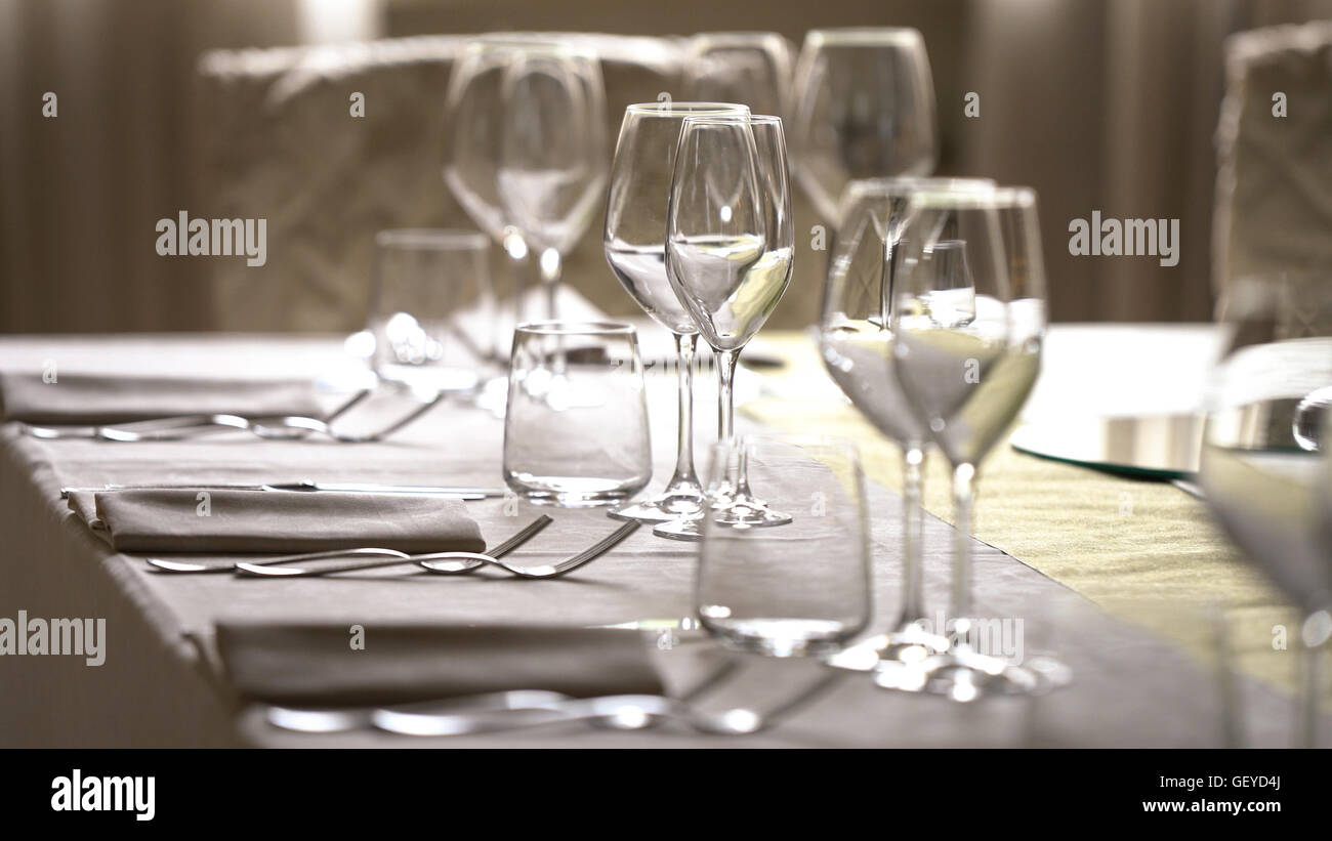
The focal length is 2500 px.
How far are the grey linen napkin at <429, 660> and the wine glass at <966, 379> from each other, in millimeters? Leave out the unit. 250
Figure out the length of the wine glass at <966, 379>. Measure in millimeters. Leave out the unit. 211
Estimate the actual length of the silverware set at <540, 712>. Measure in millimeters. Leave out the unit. 227
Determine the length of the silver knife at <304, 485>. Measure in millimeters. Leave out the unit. 249
